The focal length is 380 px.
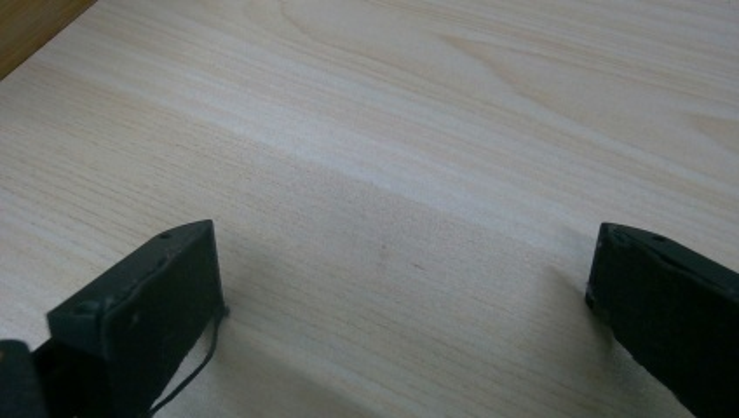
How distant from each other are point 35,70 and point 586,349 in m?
0.19

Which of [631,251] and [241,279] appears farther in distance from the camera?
[241,279]

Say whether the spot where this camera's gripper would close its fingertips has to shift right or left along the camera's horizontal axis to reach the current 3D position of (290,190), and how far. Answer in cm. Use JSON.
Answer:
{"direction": "left", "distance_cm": 3.2}

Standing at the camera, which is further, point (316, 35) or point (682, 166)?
point (316, 35)

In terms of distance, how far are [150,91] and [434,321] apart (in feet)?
0.39

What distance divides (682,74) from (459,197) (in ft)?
0.32

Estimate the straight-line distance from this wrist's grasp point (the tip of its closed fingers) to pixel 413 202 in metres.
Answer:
0.01

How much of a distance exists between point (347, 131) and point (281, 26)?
57 mm

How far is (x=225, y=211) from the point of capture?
0.353 ft

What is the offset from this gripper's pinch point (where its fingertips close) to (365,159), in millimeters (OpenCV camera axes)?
(-10, -24, 3)

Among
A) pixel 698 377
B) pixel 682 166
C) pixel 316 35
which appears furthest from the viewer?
pixel 316 35

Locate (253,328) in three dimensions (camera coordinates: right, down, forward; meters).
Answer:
(-0.028, 0.029, 0.093)

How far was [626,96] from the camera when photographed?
0.13 m

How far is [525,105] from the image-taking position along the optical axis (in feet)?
0.41

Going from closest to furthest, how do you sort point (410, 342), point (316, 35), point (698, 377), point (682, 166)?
point (698, 377) < point (410, 342) < point (682, 166) < point (316, 35)

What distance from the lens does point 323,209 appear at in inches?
4.25

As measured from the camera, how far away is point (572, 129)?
0.397ft

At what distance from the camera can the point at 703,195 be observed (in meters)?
0.11

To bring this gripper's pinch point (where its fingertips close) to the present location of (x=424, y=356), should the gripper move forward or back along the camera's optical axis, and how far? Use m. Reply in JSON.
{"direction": "back", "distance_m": 0.022}

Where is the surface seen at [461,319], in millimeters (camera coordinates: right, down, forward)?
(23, 27, 94)

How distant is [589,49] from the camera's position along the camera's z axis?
0.452 feet

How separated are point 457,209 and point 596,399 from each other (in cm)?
5.6

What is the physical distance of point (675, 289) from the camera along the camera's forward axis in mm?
64

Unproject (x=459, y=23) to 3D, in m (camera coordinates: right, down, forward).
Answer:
(0.035, -0.072, 0.144)

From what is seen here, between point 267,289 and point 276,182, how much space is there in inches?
1.28

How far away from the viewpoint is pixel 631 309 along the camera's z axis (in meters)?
0.07
